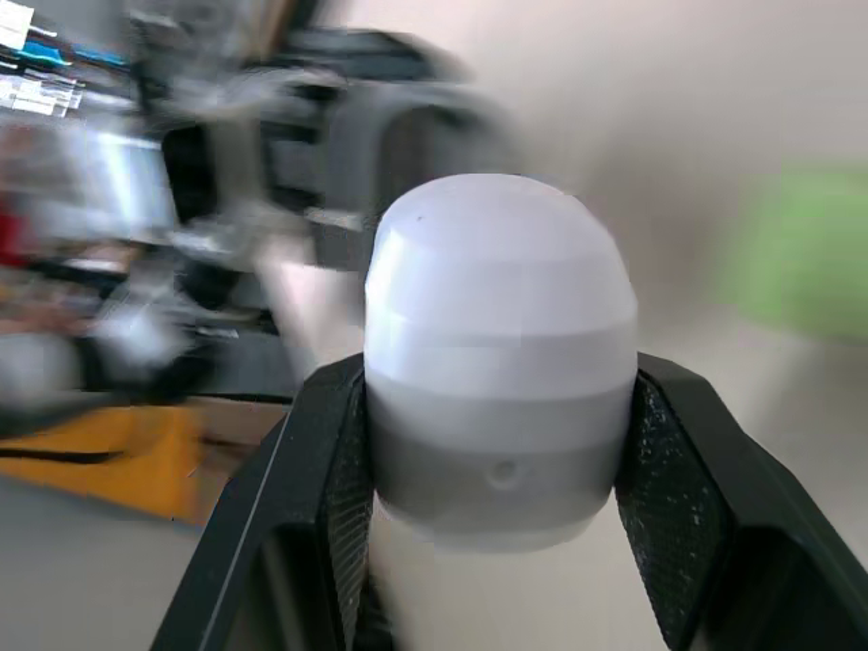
- Please, the length of the lid?
- approximately 6.1 cm
- What's the grasp width for the lid?
- approximately 4.0 cm
- What is the depth value of the lid?
- approximately 7.0 cm
